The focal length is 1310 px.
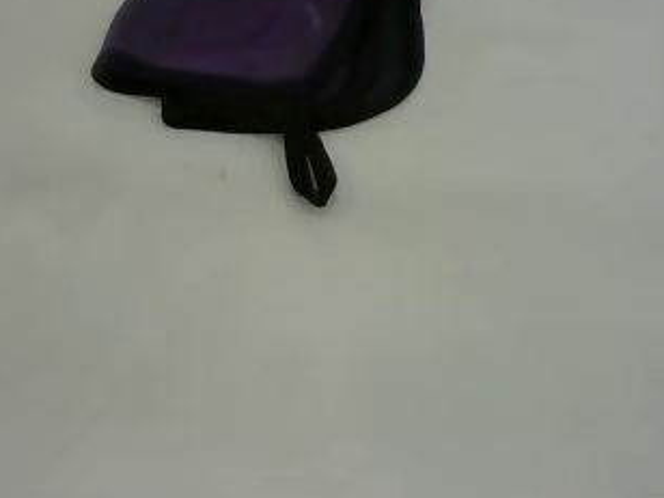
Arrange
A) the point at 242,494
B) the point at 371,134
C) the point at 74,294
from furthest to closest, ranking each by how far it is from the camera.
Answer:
the point at 371,134, the point at 74,294, the point at 242,494

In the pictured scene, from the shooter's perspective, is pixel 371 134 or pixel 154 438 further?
pixel 371 134

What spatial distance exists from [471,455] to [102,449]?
0.138 m

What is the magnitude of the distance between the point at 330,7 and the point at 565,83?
0.355 feet

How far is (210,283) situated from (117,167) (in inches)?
2.73

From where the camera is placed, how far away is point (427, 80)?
57.7 cm

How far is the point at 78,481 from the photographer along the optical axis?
0.483 meters

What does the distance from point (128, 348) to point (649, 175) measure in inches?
8.98

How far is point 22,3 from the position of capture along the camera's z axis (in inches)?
23.36

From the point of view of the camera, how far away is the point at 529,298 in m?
0.526

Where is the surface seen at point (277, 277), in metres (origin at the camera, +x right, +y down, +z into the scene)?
(-0.022, 0.011, 0.528)

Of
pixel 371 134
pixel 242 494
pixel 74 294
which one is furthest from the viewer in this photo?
pixel 371 134

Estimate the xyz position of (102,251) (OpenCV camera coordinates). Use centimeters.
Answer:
(-9.4, 0.1, 53.2)

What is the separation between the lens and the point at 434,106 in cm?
57.1

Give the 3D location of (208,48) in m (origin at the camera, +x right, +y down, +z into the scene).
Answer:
(-0.054, -0.088, 0.573)

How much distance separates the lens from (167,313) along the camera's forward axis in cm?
51.9

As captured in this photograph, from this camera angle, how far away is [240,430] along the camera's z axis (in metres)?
0.495

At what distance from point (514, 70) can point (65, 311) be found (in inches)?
8.75

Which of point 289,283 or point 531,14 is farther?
point 531,14

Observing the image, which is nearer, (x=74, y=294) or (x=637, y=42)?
(x=74, y=294)

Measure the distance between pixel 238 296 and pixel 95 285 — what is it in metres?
0.057

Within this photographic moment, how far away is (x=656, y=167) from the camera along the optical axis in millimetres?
557

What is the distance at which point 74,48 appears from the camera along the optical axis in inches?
22.90
